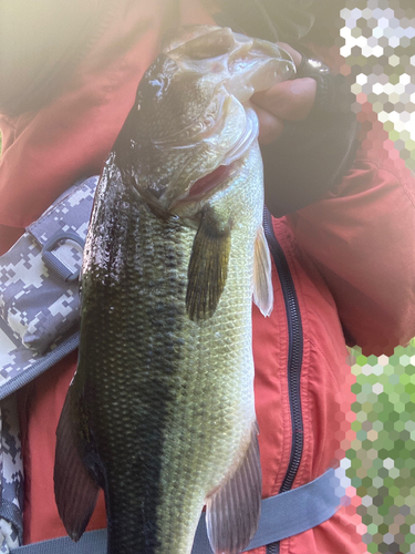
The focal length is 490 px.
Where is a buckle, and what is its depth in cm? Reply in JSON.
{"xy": [58, 262], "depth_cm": 37.0}
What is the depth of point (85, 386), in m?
0.290
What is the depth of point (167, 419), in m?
0.286
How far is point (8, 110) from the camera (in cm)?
38.8
